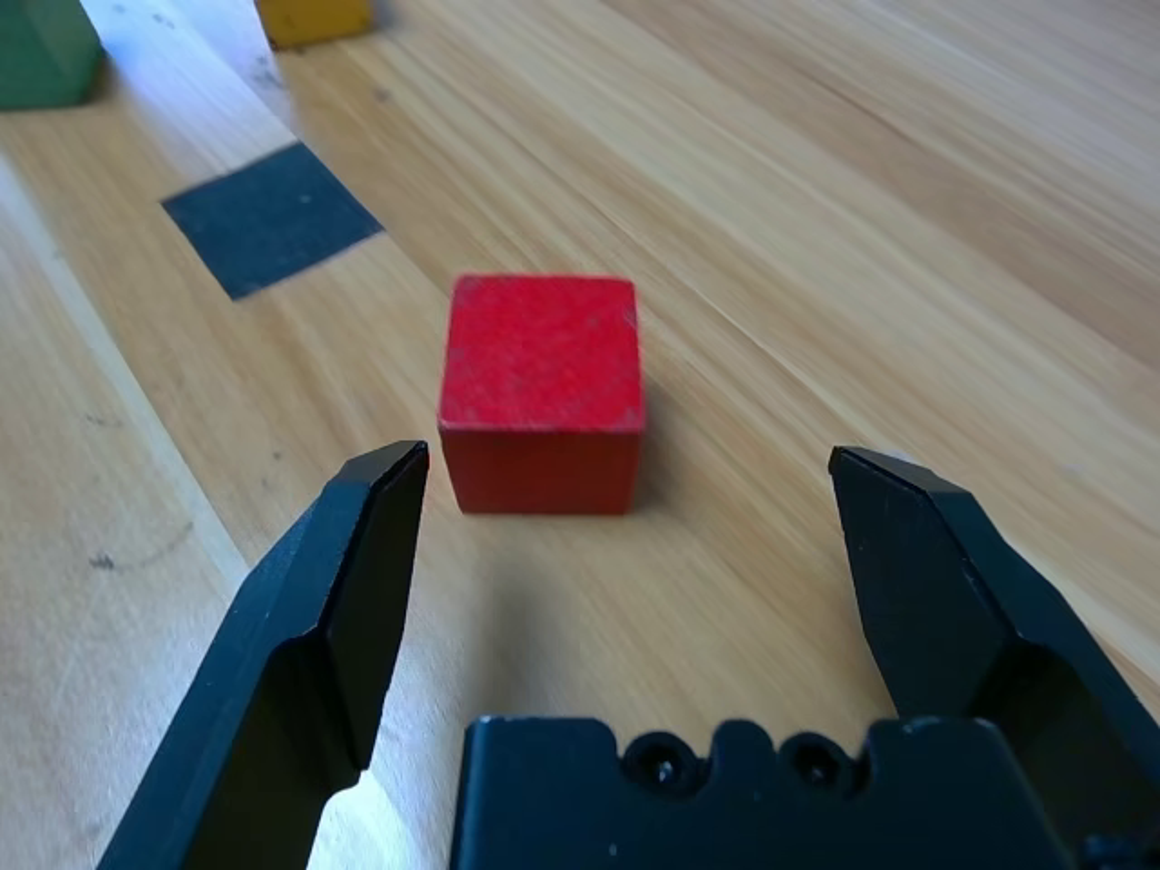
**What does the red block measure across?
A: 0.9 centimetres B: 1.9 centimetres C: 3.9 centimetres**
C

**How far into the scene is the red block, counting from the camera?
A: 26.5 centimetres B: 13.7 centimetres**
B

